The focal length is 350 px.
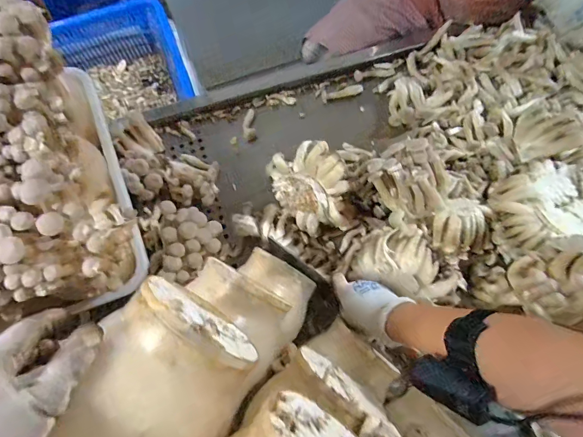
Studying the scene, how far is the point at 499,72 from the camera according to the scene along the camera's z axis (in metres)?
0.730

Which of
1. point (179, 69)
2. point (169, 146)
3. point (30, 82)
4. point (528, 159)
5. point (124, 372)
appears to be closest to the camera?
point (124, 372)

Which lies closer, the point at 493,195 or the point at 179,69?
the point at 493,195

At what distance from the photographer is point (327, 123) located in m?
0.791

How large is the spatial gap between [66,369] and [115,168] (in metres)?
0.482

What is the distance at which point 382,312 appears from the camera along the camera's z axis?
46.8 cm

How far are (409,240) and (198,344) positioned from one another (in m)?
0.373

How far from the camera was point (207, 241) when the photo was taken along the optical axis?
59.7 cm

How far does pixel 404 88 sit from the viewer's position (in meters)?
0.743

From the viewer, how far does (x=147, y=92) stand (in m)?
1.194

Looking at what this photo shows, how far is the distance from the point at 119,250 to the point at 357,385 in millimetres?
355

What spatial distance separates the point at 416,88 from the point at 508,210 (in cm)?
32.4

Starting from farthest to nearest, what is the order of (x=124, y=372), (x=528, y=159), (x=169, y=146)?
(x=169, y=146) > (x=528, y=159) > (x=124, y=372)

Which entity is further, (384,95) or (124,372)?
(384,95)

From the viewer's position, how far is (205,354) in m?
0.254

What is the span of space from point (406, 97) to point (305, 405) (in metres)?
0.647

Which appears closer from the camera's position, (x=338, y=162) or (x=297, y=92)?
(x=338, y=162)

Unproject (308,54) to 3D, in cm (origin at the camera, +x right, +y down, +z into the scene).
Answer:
(4.0, -38.7, 82.6)

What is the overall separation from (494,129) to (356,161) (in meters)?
0.278

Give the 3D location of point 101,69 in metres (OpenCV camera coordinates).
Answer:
(-0.655, -0.513, 1.228)

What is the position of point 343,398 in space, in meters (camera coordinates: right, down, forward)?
(0.050, 0.172, 0.340)

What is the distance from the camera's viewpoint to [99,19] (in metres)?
1.241

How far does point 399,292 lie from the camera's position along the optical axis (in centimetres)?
54.6
